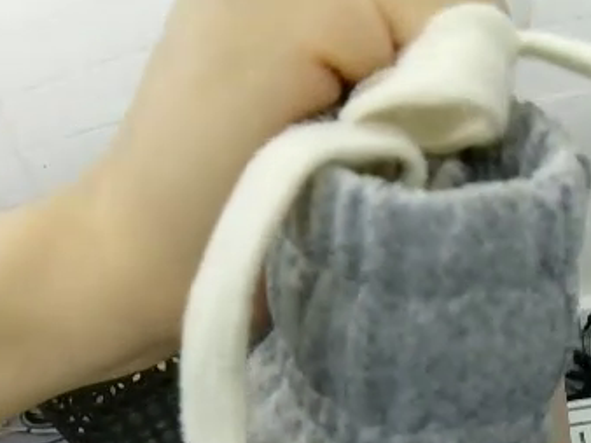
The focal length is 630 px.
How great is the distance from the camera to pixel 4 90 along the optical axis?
6.324 feet

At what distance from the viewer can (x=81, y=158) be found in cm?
198.2

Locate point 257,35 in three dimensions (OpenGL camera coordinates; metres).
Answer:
(-0.008, 0.041, -0.136)

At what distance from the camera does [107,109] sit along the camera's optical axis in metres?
1.886

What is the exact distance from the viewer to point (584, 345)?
73.81 inches

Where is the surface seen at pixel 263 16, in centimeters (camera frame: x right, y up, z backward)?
(-0.7, 4.6, -13.6)

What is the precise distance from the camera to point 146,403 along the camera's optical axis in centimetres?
59.6

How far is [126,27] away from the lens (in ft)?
5.777

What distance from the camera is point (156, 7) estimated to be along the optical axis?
5.638 ft

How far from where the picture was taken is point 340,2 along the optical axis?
0.450 ft

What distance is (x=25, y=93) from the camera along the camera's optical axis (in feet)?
6.295
